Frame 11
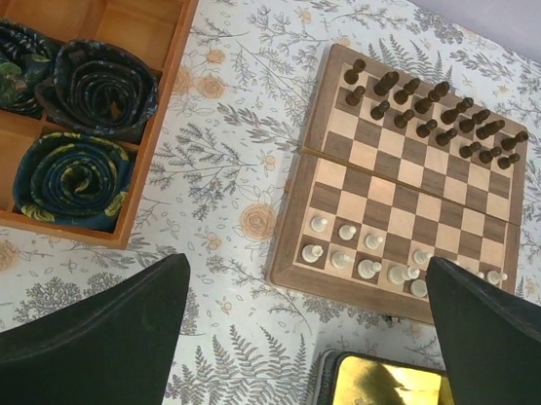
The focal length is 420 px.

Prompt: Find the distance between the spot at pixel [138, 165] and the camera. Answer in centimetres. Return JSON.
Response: {"estimate_cm": 39.2}

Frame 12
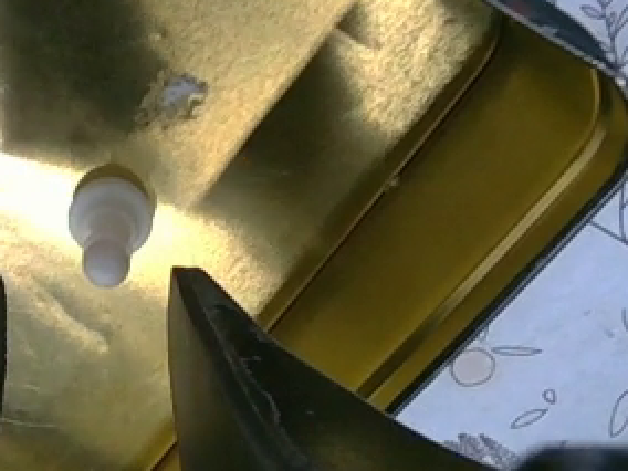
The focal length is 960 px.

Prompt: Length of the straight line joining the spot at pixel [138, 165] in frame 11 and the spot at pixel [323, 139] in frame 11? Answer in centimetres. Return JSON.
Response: {"estimate_cm": 19.2}

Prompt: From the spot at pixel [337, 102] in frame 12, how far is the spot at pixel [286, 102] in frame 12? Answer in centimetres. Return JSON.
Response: {"estimate_cm": 0.9}

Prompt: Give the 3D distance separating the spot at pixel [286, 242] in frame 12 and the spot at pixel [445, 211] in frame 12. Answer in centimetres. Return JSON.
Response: {"estimate_cm": 3.7}

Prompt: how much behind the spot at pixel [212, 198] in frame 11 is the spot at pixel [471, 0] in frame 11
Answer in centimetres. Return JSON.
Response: {"estimate_cm": 9.5}

